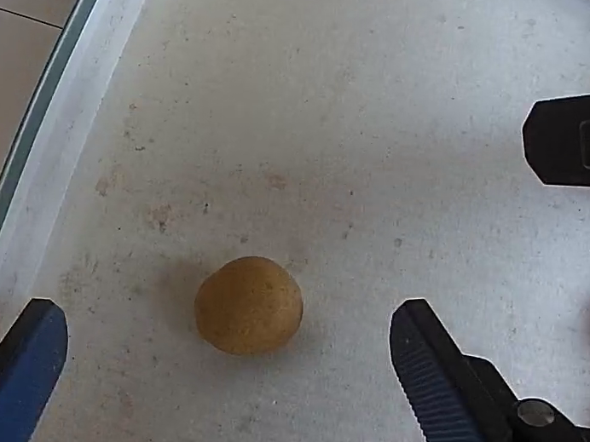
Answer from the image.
Question: Toward the white shallow tray at (315,37) in the image: is the brown fruit at (248,306) moved up or down?
Answer: up

Question: Is the brown fruit at (248,306) narrower than 0.062 m or not?
Answer: yes

